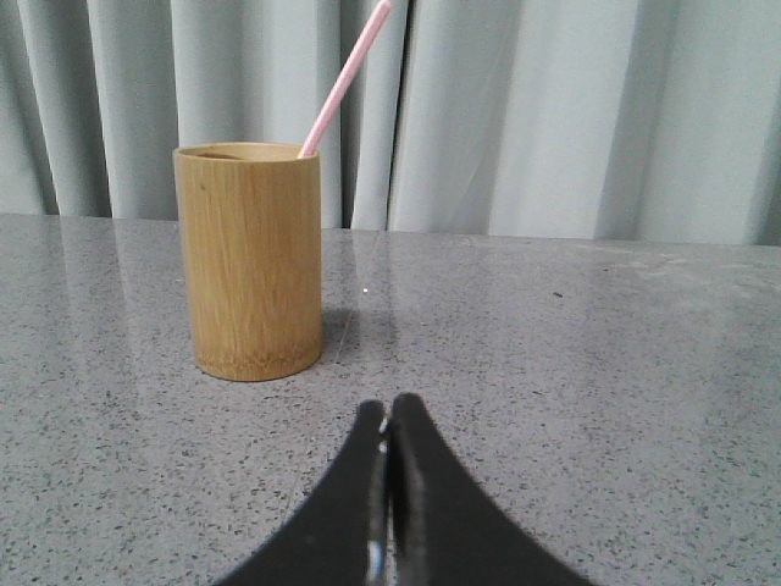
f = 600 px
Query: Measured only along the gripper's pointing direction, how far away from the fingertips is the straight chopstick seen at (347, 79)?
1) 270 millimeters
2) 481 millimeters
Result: 1) 270 millimeters
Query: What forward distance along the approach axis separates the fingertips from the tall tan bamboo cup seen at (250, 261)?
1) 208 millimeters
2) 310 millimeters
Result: 1) 208 millimeters
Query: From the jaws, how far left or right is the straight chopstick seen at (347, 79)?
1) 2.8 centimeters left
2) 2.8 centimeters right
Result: 1) 2.8 centimeters left
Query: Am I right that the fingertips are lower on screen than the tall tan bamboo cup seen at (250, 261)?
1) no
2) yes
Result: 2) yes
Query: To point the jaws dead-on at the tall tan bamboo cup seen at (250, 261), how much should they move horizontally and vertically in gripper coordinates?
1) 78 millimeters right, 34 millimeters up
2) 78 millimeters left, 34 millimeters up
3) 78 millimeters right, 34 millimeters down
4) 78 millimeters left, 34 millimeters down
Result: 4) 78 millimeters left, 34 millimeters down
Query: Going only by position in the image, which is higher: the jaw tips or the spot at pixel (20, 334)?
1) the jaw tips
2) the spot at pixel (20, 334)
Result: 2) the spot at pixel (20, 334)
